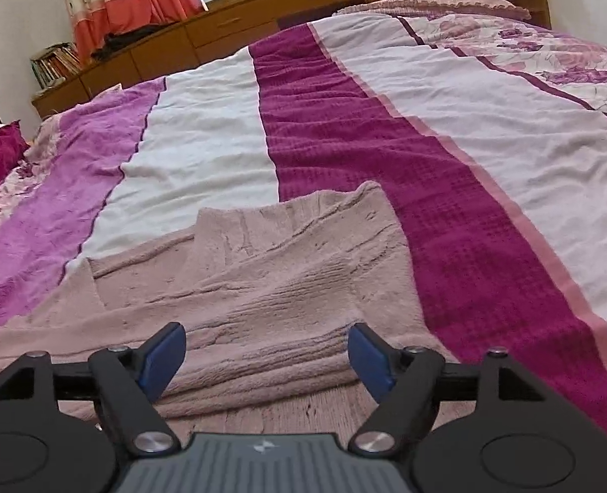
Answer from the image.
Depth to point (159, 54), please.
roughly 203.7 cm
Estimate the distance that separates point (81, 274) and point (549, 295).
roughly 44.8 cm
If you measured straight from point (201, 74) to point (159, 54) with a ruler, what would you get?
roughly 139.0 cm
What's the distance from my viewpoint to point (81, 274)?
roughly 37.7 cm
